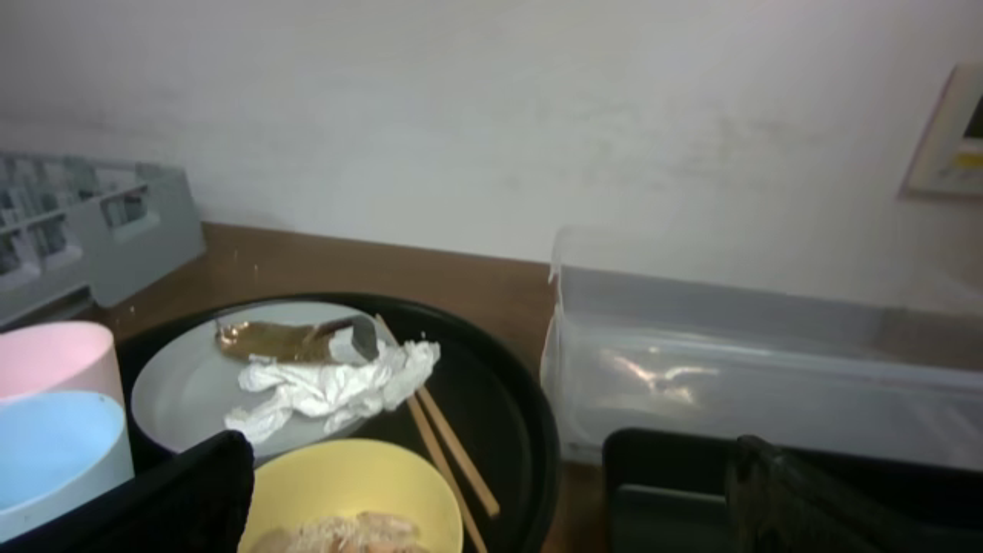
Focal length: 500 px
Someone facing the camera is told to glance toward the grey plate at (x=186, y=389). With 12 o'clock straight ahead, should they glance nearer 3 o'clock or 9 o'clock?
3 o'clock
The grey plate at (x=186, y=389) sits toward which compass direction, east or west, if this photo was taken with the camera level and looking south?
east
